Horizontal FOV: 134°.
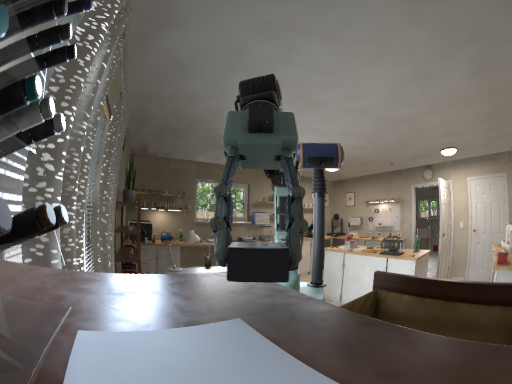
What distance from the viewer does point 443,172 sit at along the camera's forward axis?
3.332 meters

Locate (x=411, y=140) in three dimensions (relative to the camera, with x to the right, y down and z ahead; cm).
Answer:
(224.4, -74.3, 254.2)

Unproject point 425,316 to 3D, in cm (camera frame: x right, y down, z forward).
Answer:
(33.0, 24.2, 28.6)

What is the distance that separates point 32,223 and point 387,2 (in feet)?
4.681

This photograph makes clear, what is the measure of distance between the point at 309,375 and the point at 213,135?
116.99 inches

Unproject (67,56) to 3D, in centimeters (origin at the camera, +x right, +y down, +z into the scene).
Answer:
(-16.3, -11.7, 11.2)

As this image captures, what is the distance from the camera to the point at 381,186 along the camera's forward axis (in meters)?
4.732

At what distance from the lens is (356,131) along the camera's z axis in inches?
98.58

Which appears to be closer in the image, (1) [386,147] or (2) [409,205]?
(1) [386,147]

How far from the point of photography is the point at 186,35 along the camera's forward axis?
1063mm

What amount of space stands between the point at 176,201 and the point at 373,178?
4.605 m

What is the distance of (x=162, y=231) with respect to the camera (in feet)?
12.479

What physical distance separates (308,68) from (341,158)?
945mm

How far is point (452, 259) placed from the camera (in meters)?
2.966

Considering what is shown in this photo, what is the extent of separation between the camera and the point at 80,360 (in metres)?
0.063

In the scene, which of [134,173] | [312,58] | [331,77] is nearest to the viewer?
[312,58]

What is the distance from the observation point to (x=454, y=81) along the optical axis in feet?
3.643

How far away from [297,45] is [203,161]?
3408mm

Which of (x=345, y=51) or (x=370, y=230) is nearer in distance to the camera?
(x=345, y=51)

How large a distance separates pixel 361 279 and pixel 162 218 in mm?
3523

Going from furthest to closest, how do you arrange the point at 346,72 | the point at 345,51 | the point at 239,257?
the point at 346,72, the point at 345,51, the point at 239,257

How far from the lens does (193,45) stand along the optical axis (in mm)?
1164
